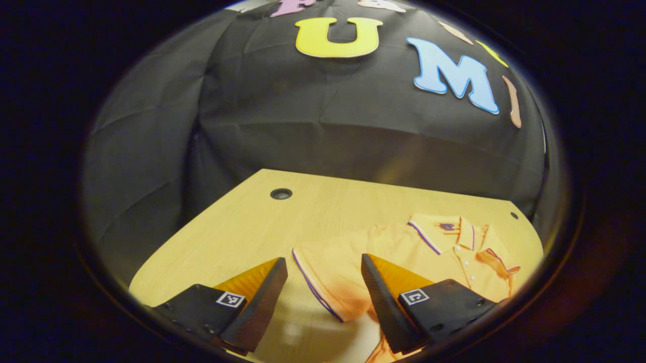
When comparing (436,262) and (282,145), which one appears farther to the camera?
(282,145)

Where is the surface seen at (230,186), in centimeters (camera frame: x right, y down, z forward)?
(-44.2, -0.4, 68.1)

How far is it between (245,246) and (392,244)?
0.262 m

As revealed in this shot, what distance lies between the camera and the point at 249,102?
483mm

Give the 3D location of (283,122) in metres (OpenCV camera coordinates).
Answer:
(-0.135, -0.252, 0.502)

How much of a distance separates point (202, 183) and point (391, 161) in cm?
88.9

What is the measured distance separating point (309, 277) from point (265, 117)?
1.836ft

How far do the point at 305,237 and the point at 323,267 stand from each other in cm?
8.2

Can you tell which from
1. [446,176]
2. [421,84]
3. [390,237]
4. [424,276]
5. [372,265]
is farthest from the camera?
[446,176]

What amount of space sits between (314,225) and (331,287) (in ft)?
0.490

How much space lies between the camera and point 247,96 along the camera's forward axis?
0.472 metres

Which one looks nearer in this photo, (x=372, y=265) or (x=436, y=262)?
(x=372, y=265)

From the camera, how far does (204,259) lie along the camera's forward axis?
17.9 cm

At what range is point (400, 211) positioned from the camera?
14.17 inches

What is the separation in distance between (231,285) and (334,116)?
51.4cm

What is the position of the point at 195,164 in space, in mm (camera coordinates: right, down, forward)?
(-646, -129, 624)

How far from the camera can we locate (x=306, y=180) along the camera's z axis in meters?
0.501

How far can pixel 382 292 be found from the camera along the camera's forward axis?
7.6 centimetres

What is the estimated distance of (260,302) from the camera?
6.7 cm

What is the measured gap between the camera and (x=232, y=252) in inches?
8.35

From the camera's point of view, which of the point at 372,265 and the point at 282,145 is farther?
the point at 282,145

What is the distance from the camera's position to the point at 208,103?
503 mm

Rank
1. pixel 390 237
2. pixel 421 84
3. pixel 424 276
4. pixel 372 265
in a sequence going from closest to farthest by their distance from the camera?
pixel 372 265 → pixel 424 276 → pixel 390 237 → pixel 421 84
